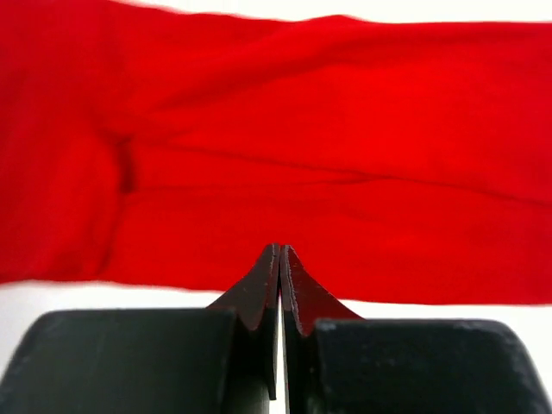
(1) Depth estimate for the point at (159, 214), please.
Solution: 11.9 inches.
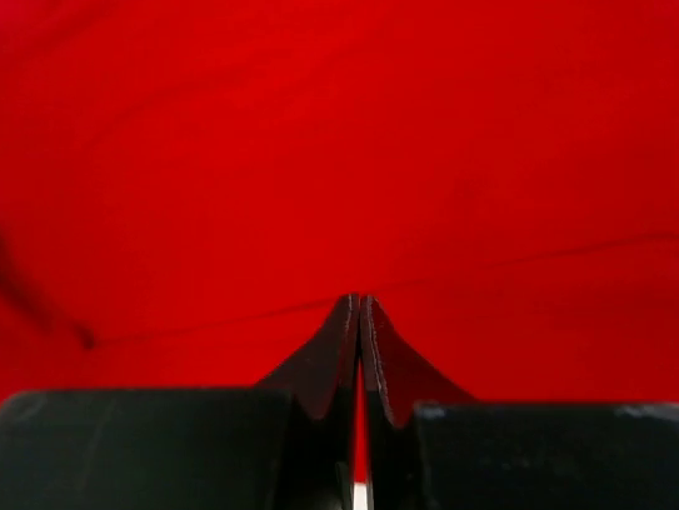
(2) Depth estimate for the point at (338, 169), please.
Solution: 10.6 inches.
